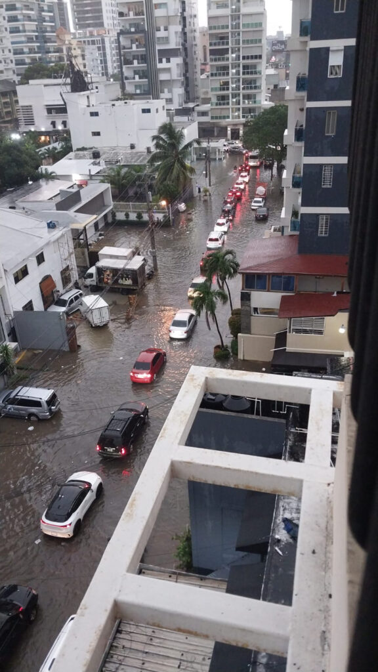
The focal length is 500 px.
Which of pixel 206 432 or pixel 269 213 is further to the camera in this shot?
pixel 269 213

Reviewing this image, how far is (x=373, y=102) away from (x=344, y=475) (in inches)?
144

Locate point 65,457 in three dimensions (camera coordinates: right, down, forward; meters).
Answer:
(-4.94, 4.84, 20.02)

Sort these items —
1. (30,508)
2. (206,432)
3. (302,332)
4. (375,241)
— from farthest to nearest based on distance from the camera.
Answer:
1. (302,332)
2. (30,508)
3. (206,432)
4. (375,241)

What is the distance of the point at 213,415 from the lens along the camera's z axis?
40.3 feet

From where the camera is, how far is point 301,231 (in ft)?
83.2

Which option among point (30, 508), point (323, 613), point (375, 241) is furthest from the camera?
point (30, 508)

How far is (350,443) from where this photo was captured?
491 cm

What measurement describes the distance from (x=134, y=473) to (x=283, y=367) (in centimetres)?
796

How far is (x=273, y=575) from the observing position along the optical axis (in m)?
7.97

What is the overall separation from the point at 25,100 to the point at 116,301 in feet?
201

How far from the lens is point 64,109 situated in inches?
3115

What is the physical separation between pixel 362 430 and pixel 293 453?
8.99 metres

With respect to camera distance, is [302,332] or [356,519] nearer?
[356,519]

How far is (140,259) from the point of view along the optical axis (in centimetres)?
3447

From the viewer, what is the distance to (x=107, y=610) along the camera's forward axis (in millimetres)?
6547

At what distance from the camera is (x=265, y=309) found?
2502 cm

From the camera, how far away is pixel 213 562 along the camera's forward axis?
13055 millimetres

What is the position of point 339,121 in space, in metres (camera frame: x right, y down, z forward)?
(6.93, -9.86, 23.05)

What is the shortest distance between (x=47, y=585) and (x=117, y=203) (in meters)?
38.6

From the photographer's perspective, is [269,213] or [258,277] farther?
[269,213]

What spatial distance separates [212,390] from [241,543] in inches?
129

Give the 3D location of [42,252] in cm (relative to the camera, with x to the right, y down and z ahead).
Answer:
(-894, -506, 3053)
